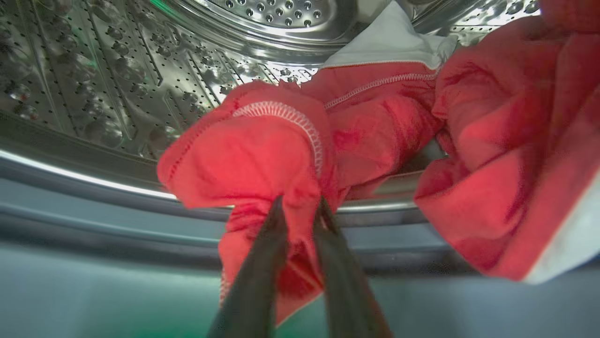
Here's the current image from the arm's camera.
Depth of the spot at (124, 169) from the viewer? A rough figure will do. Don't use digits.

five inches

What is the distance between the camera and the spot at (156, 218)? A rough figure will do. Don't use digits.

five inches

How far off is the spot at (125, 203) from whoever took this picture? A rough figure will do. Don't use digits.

five inches

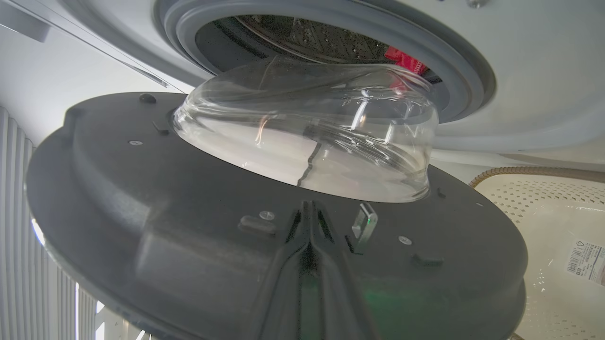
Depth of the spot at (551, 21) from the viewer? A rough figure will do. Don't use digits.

four inches

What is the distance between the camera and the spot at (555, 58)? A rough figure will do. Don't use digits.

five inches

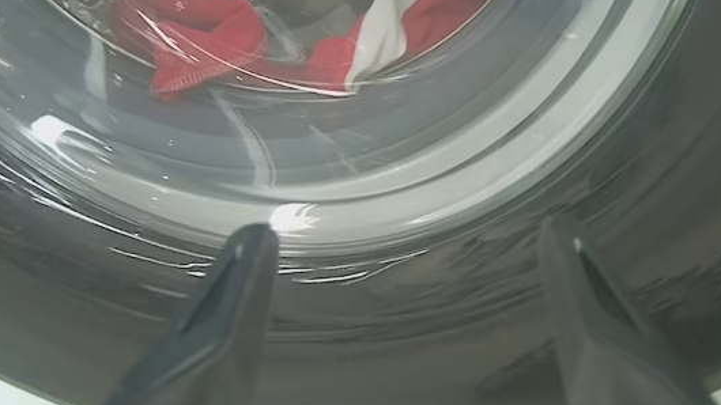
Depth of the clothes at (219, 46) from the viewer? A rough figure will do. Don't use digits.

fifteen inches

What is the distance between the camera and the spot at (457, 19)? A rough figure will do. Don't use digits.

fourteen inches

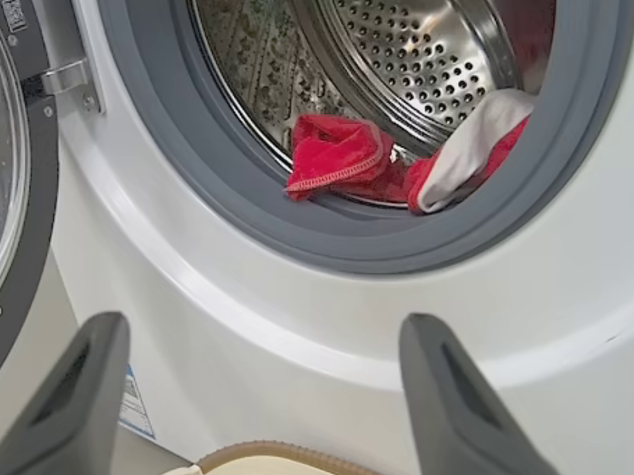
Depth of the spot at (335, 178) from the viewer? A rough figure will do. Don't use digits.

twenty inches

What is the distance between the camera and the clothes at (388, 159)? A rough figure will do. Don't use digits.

twenty-one inches

